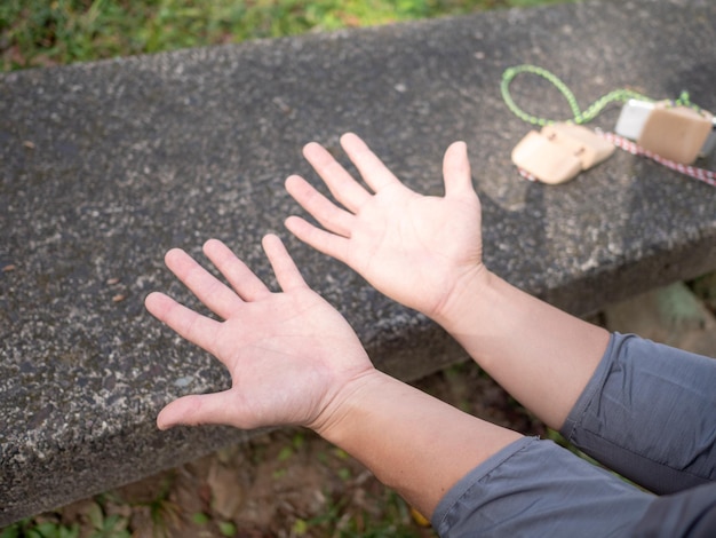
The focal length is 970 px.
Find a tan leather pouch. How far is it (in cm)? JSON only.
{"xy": [561, 152], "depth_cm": 100.4}
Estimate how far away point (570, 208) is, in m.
0.990
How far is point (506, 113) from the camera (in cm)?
109.1
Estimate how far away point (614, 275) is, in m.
0.968
